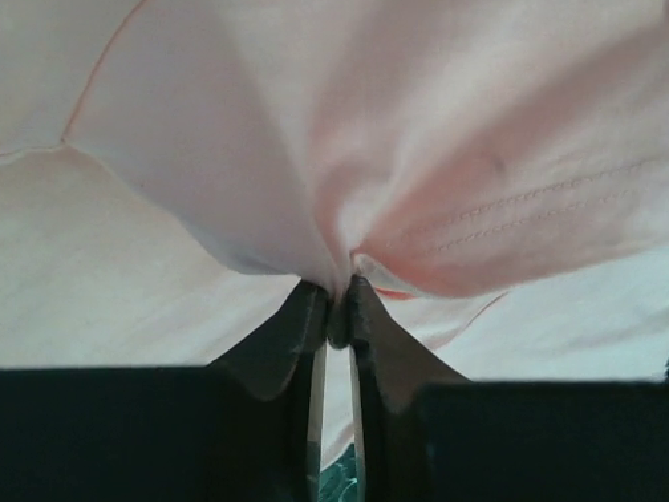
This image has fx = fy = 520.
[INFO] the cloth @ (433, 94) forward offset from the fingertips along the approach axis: 6.3 cm
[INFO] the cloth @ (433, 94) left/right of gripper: Right
